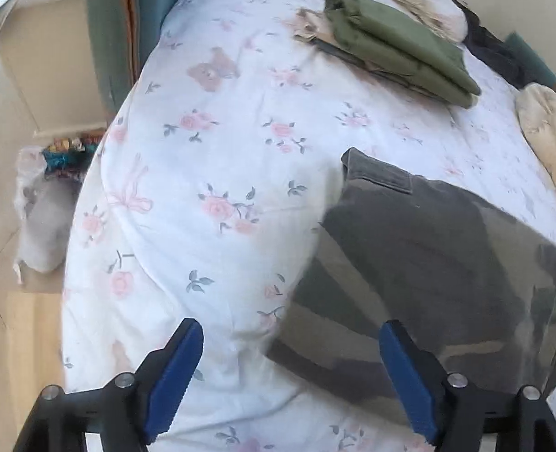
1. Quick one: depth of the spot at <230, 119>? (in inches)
10.9 inches.
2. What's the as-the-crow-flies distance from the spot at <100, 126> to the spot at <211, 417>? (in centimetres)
72.8 centimetres.
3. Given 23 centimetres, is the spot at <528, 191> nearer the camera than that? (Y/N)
N.
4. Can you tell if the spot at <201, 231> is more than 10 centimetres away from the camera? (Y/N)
Y.
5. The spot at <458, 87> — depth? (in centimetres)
36.0 centimetres.
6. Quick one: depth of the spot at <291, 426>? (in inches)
6.4 inches.
